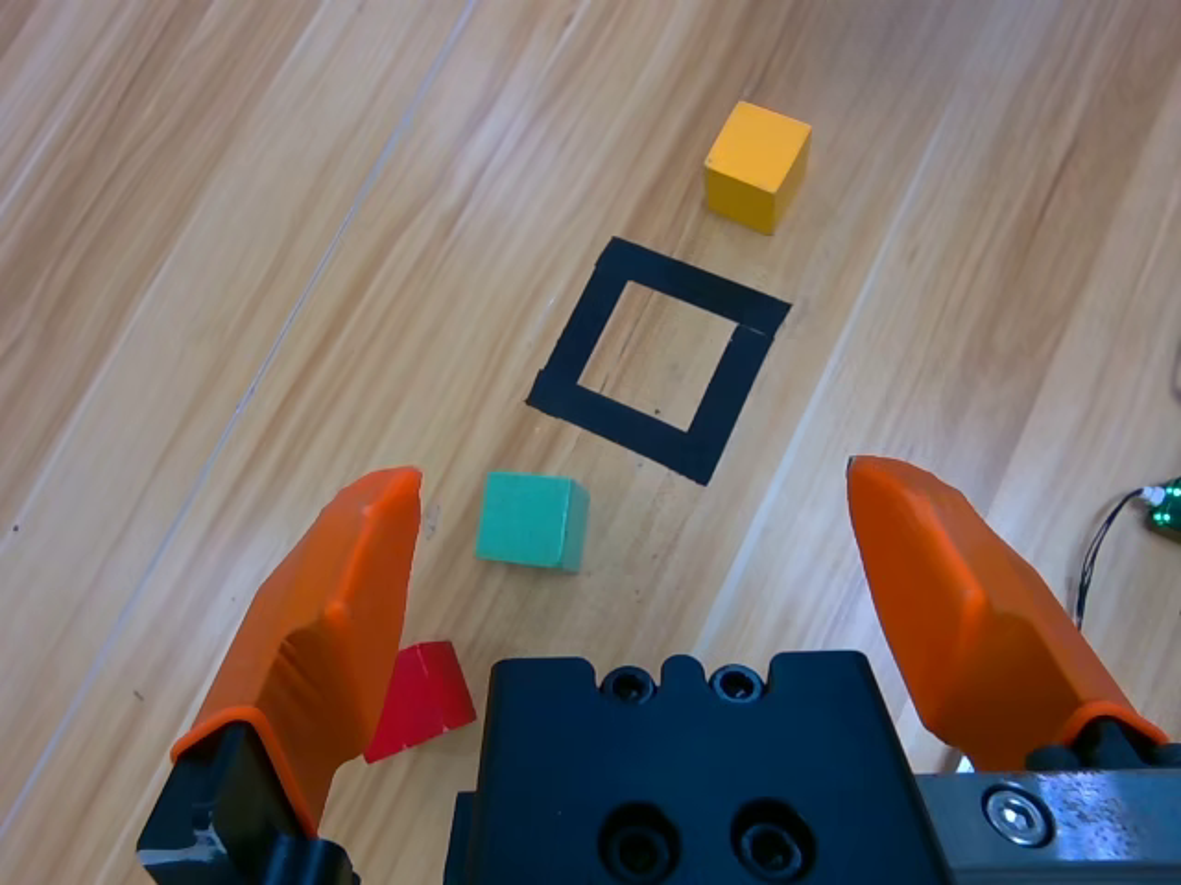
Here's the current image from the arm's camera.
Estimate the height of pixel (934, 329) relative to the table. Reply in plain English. Its height is 0.0 cm.
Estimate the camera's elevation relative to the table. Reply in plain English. The camera is at 34.9 cm.
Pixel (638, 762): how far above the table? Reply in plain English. Its height is 27.4 cm.
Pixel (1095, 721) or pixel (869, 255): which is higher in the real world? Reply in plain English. Pixel (1095, 721) is higher.
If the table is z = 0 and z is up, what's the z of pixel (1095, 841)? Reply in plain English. It's 27.1 cm up.
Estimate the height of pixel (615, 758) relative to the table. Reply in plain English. Its height is 27.4 cm.
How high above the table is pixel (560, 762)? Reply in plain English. It's 27.5 cm up.
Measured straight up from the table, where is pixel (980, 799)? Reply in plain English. It's 26.9 cm up.
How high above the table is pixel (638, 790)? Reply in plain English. Its height is 27.6 cm.
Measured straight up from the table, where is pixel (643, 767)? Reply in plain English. It's 27.4 cm up.
